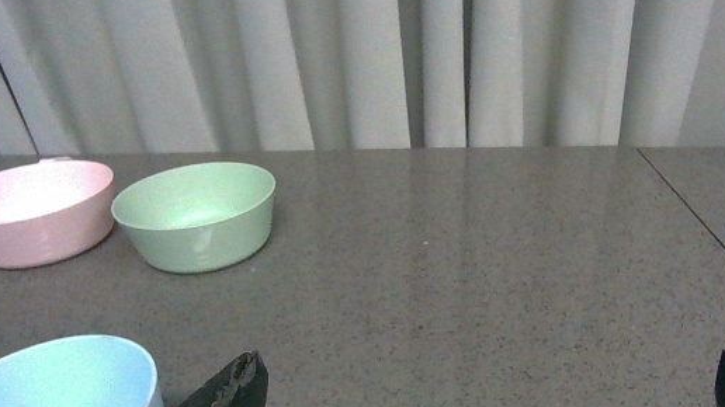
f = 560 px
- Mirror this picture across its vertical midline: is the green bowl at (172, 218) now left or right of centre?
- Right.
- Would it be wrong to say the green bowl at (172, 218) is in the left half of the picture?
- No.
- Does the pink bowl at (72, 211) lie within pixel columns 0 to width / 2?
- Yes.
